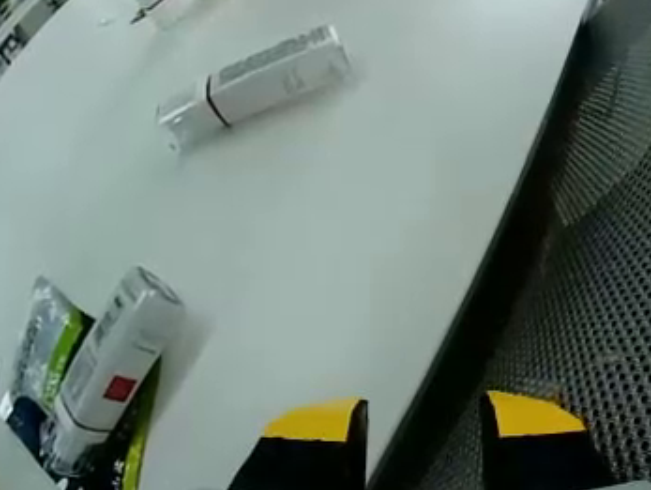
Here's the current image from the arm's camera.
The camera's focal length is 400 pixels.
I'd like the distance from the camera to pixel 398,357.
About 15 centimeters.

Of the two, pixel 295,327 and pixel 372,59, which is closest to the camera?
Pixel 295,327.

What depth does the camera see pixel 83,254 at?
About 24 centimeters.

What is the distance between the camera and pixel 293,370?
About 16 centimeters.

Determine whether pixel 454,316 is positioned farther from the camera than pixel 383,0. Write 1 for yes and 0 for no.
0

Please estimate how far pixel 295,327 lies from pixel 383,0.
About 23 centimeters.

